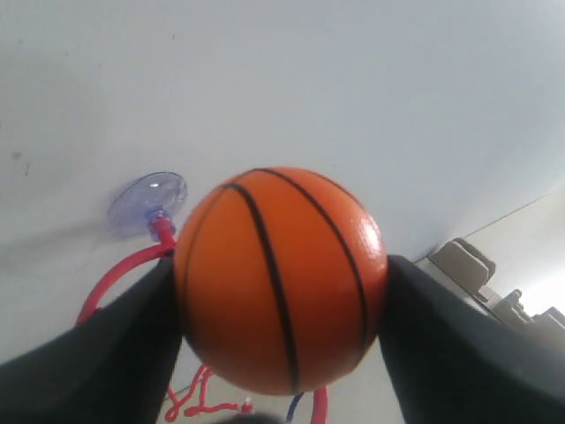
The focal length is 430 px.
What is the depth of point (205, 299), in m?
0.098
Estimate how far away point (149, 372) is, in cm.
9.2
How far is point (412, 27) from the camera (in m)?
0.236
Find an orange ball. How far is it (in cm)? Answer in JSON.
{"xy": [281, 255], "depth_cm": 9.5}
